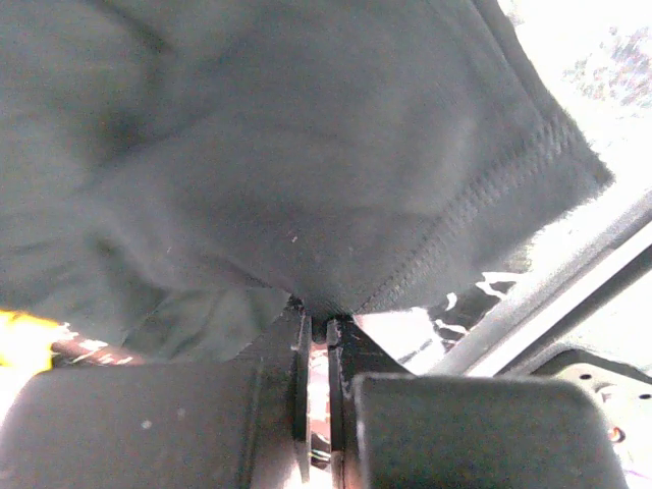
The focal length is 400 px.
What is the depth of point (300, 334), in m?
0.100
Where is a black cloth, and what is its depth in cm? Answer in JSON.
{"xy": [344, 155], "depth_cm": 15.4}
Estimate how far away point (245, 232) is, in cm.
18.0
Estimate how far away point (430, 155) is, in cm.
15.0
